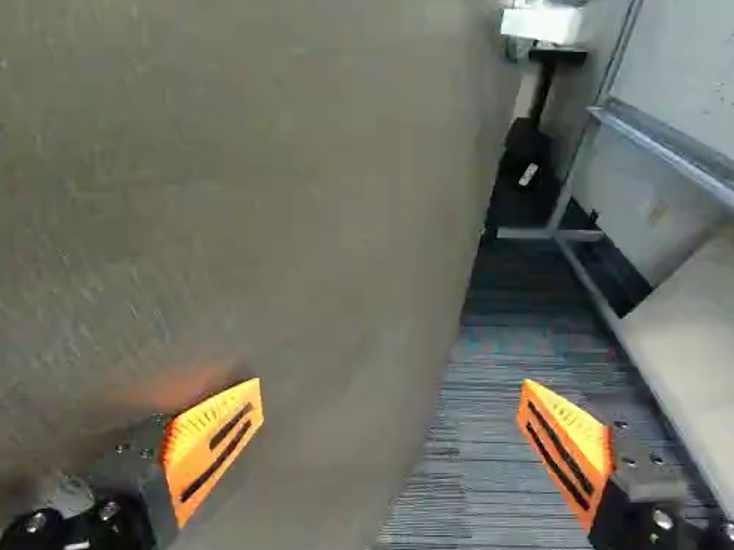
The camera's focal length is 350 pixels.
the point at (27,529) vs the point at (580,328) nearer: the point at (27,529)
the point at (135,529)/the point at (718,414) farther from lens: the point at (718,414)
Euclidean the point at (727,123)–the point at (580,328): 0.79 meters
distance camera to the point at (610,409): 1.11 meters
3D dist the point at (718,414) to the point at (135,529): 1.40 meters
